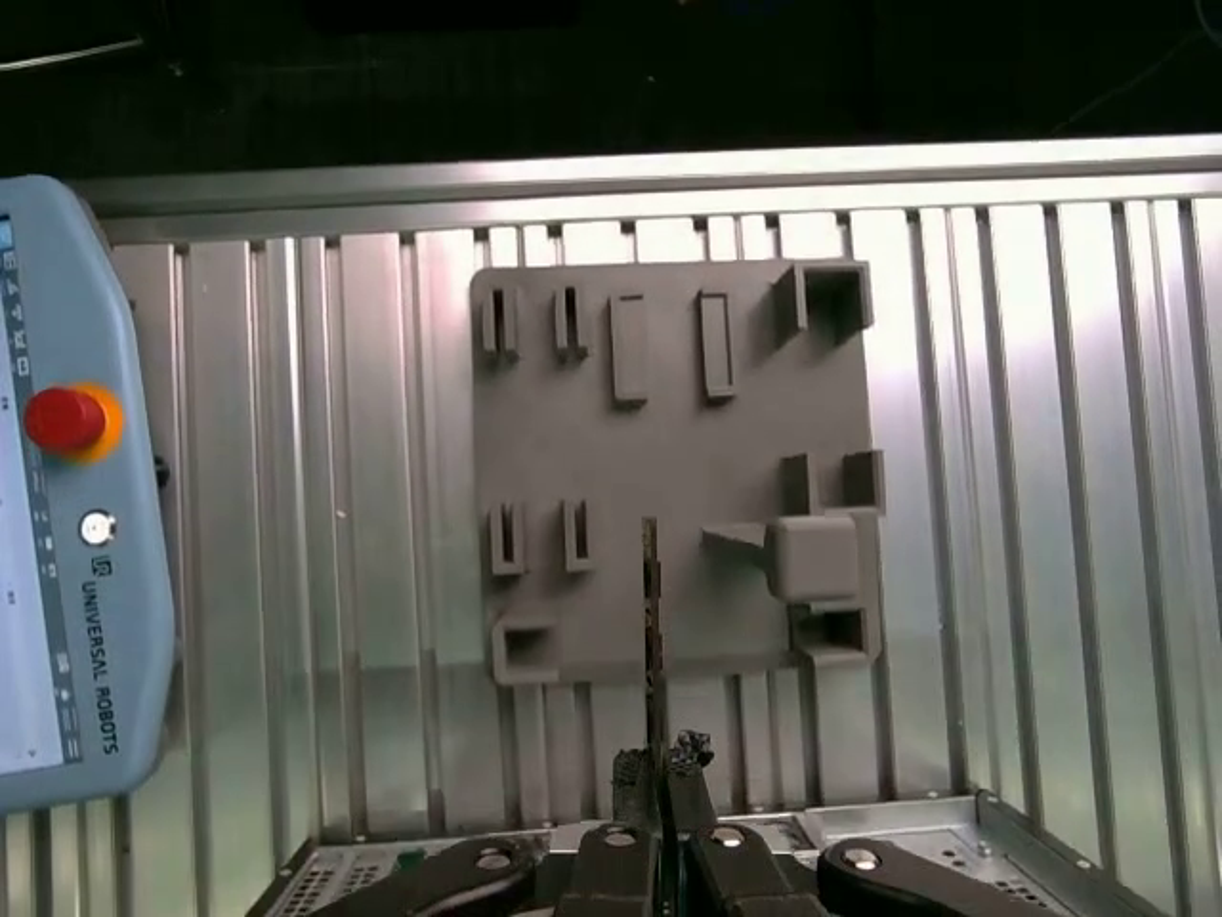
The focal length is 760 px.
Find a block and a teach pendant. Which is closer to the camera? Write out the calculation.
Block: pixel (629, 352), depth ≈ 39.1 cm
Teach pendant: pixel (75, 495), depth ≈ 34.7 cm
Compare the depths: 34.7 < 39.1
Closer: teach pendant
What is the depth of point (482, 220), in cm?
40.5
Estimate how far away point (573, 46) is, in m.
1.231
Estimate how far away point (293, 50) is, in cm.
119.5
